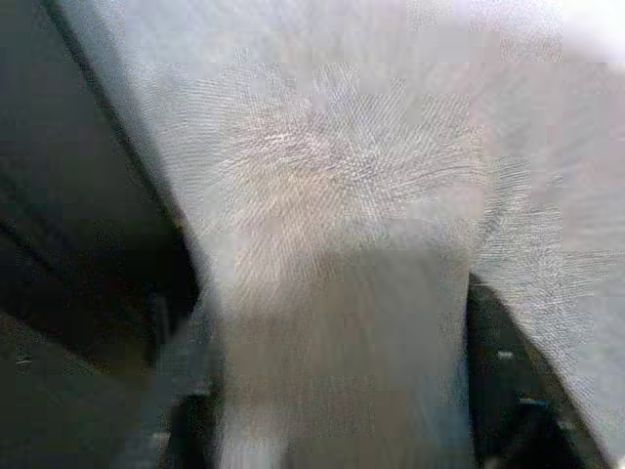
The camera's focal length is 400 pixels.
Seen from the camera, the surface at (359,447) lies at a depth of 7.1 centimetres.
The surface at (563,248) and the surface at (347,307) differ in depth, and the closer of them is the surface at (347,307).
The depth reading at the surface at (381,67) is 9.0 centimetres.
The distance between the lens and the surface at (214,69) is 9.3 centimetres.
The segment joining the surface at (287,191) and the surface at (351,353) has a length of 3.5 centimetres.
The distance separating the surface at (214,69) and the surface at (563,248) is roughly 9.7 centimetres.
